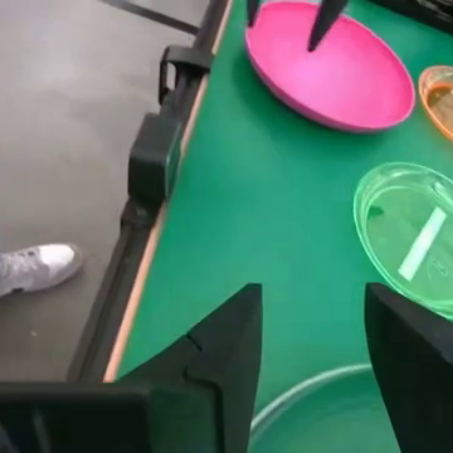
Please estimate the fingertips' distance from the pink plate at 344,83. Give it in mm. approximately 380 millimeters
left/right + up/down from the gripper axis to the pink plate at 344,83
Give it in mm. right by 65 millimeters / up by 48 millimeters
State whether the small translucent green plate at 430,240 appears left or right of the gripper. right
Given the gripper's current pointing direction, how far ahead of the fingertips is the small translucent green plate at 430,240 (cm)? approximately 24.2 centimeters
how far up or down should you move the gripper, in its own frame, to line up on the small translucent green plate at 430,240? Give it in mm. down by 82 millimeters
